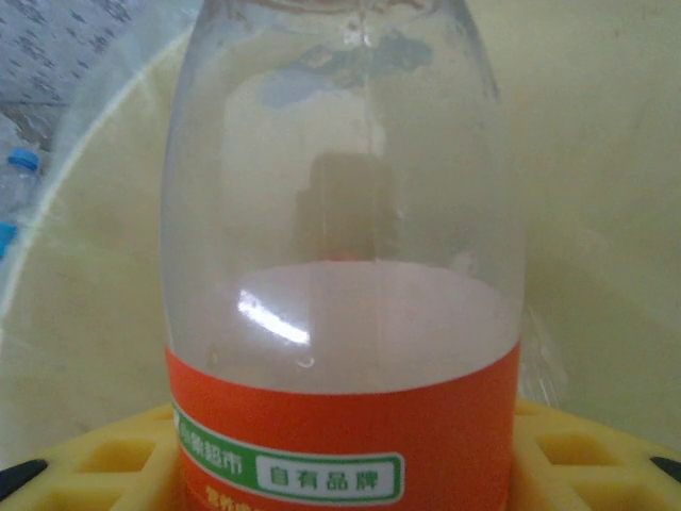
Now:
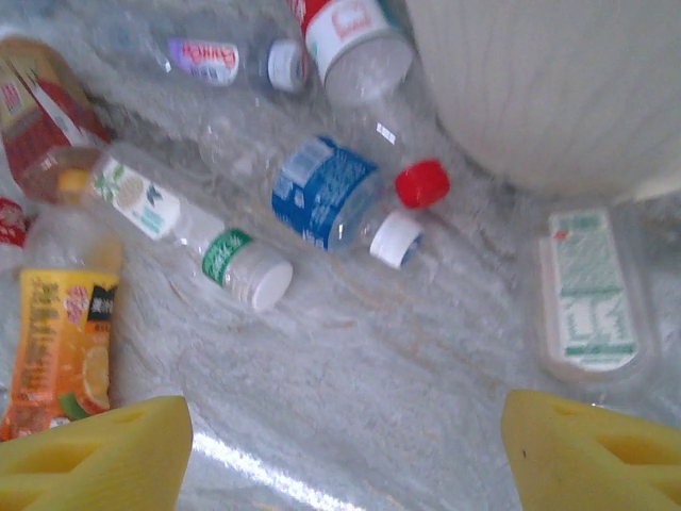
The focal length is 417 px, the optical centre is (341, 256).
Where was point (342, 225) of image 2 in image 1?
out of view
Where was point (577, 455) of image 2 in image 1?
on the gripper
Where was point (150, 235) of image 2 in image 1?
out of view
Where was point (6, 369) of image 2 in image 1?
out of view
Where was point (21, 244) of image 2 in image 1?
out of view
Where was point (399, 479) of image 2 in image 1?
out of view
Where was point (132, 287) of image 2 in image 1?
out of view
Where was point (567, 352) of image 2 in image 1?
out of view
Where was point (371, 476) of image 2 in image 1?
out of view
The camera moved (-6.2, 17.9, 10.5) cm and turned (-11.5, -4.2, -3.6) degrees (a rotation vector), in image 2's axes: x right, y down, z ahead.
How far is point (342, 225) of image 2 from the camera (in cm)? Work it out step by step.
Match in image 1: out of view, so can't triangulate
Depth ≈ 24.5 cm
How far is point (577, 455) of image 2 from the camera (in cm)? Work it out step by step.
Match in image 1: it moves with the camera, so can't triangulate
Depth ≈ 6.6 cm
